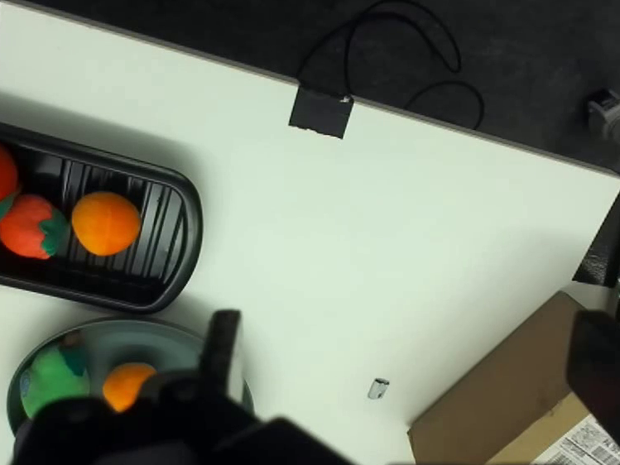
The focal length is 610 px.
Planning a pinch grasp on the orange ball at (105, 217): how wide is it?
Probably around 57 millimetres.

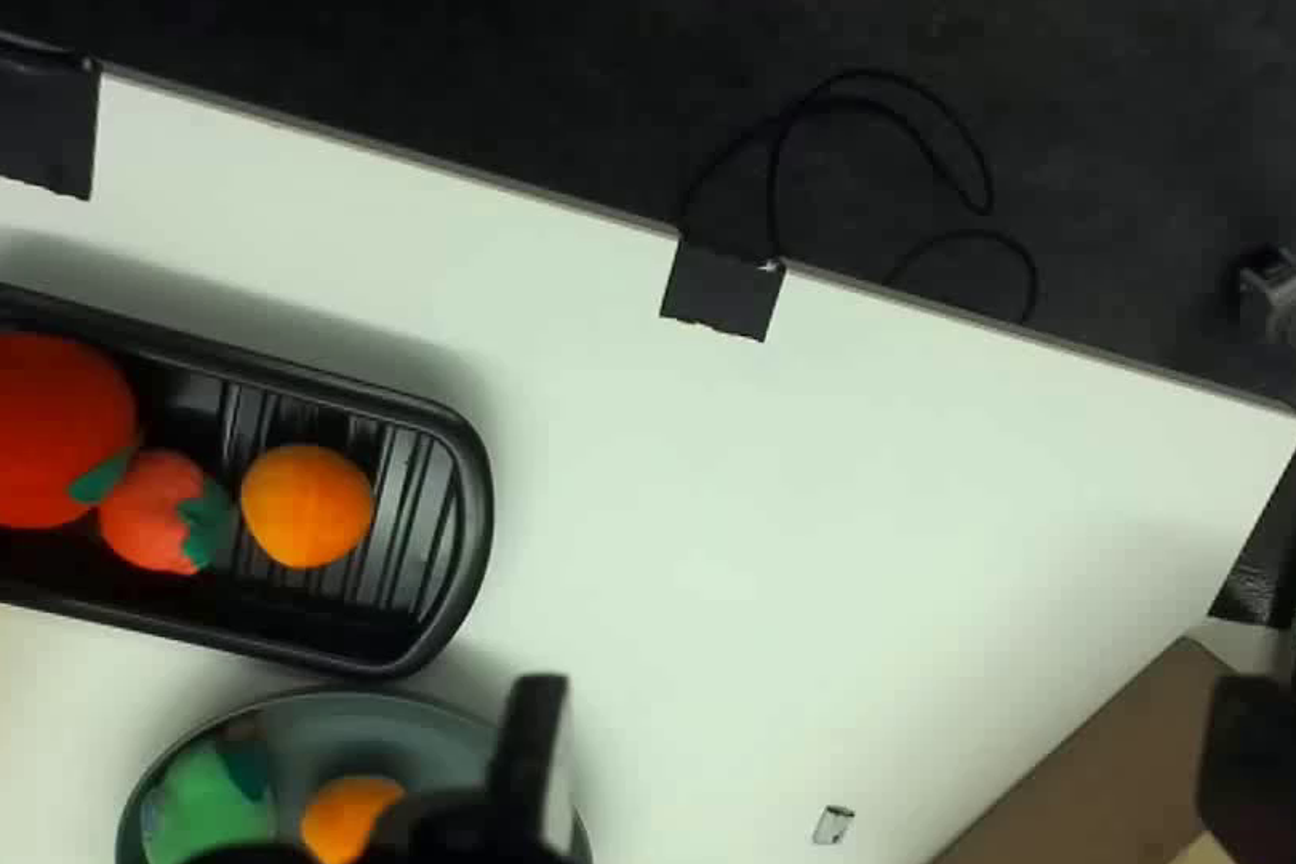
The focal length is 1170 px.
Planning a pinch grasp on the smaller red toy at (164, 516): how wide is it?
Probably around 50 millimetres.

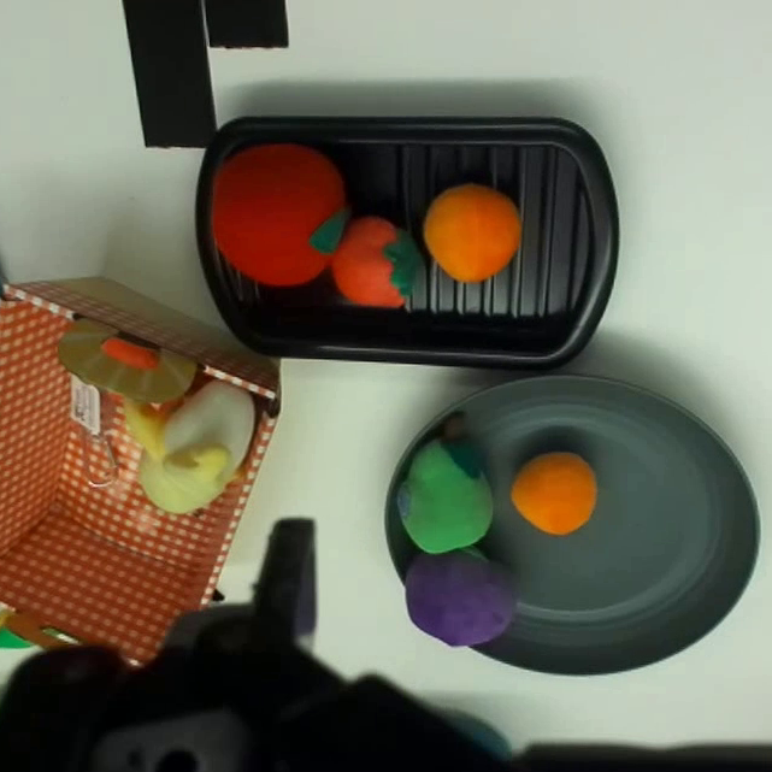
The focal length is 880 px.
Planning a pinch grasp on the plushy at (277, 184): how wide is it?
Probably around 79 millimetres.

